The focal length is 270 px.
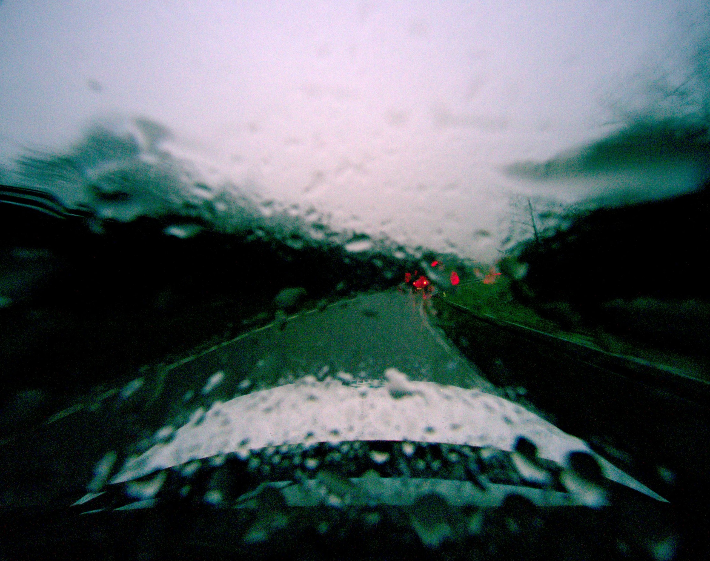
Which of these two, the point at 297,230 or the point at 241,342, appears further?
the point at 297,230

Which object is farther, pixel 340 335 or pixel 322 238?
pixel 322 238

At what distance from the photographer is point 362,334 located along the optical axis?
24.1ft

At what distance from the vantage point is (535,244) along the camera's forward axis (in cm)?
2237

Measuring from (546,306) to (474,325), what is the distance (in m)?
13.7

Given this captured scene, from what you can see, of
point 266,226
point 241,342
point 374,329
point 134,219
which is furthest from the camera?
point 266,226

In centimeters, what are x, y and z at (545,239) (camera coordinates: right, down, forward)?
(1710, -364, 2444)

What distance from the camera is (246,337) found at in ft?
21.1

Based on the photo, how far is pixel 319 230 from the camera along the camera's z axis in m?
31.8

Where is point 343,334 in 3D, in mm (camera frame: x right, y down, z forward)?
(-432, 1469, 7173)

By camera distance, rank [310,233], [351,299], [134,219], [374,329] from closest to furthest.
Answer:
[374,329] < [134,219] < [351,299] < [310,233]

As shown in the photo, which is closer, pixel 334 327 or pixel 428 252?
pixel 334 327

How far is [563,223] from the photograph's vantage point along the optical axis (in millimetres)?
20295

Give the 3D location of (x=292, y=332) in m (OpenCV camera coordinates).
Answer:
(-1.82, 1.44, 7.21)

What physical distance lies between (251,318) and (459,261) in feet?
30.2

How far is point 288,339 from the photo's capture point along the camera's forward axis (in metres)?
6.39

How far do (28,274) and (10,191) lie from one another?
124 inches

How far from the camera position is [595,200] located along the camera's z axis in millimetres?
11596

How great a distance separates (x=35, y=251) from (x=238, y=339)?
42.8 feet

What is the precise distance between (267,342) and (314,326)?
7.62 ft

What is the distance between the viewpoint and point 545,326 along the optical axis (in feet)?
19.2

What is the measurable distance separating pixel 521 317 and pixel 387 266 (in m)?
43.3

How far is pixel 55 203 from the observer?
12.6m
